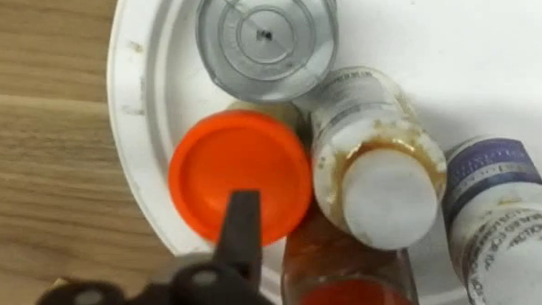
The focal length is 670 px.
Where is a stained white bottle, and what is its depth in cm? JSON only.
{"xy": [390, 196], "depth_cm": 18.8}
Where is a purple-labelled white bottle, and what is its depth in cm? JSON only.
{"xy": [524, 268], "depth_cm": 20.5}
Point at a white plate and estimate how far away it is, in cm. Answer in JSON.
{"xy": [518, 3], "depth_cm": 26.1}
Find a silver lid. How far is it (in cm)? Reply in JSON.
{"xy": [268, 32], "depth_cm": 20.6}
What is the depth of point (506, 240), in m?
0.204
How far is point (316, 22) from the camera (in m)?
0.205
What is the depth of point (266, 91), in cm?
21.1
